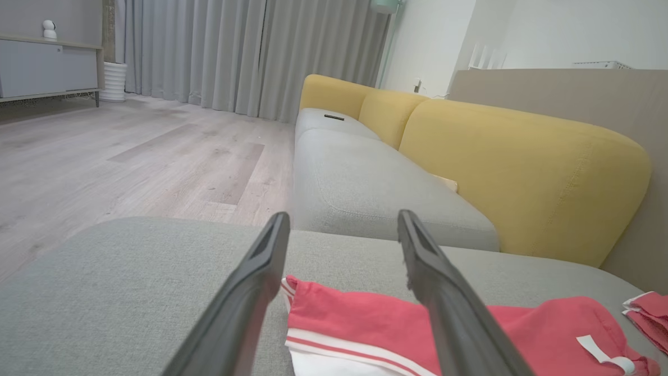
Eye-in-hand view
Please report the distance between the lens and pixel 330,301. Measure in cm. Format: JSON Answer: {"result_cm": 26.3}
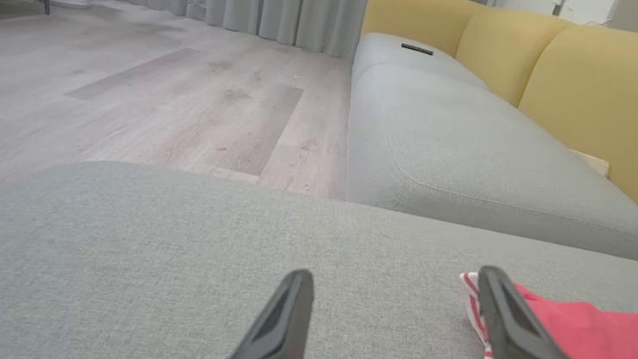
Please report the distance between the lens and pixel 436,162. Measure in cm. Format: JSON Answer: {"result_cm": 70.0}
